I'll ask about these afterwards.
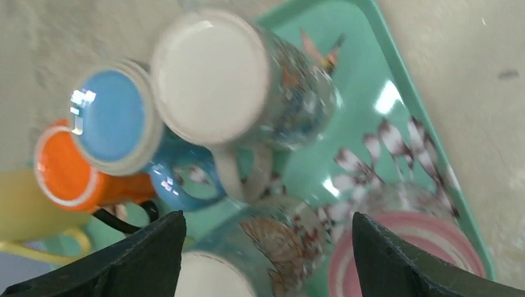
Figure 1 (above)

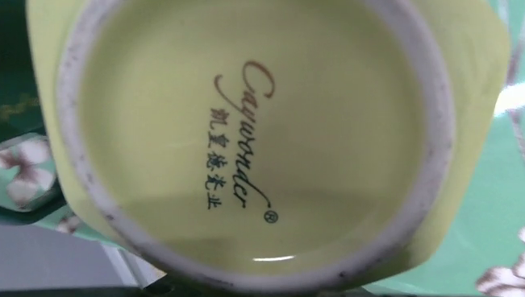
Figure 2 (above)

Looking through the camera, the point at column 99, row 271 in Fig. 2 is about 25 cm away.
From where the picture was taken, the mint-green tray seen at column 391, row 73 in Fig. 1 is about 29 cm away.
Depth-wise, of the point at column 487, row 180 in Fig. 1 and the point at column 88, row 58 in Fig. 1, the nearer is the point at column 487, row 180 in Fig. 1.
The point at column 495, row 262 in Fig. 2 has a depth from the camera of 17 cm.
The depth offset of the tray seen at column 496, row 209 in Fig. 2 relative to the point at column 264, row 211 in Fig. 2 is 9 cm.
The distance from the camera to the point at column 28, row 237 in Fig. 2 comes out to 22 cm.
